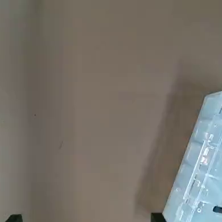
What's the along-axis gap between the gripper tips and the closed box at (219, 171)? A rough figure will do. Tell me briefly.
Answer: Looking down the gripper's axis, the fingertips are behind the closed box at (219, 171) by 0.31m.
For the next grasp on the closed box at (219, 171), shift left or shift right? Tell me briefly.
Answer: To grasp the closed box at (219, 171), the jaws have to slide right.
